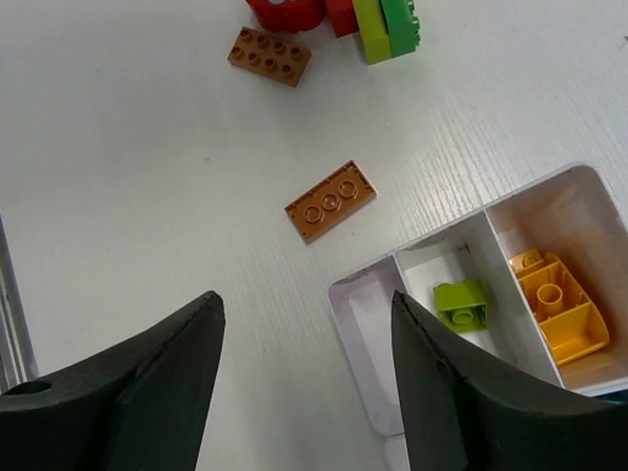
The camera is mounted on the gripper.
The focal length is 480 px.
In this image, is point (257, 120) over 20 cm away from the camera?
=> Yes.
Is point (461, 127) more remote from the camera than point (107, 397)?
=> Yes.
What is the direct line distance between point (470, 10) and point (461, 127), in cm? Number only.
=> 9.5
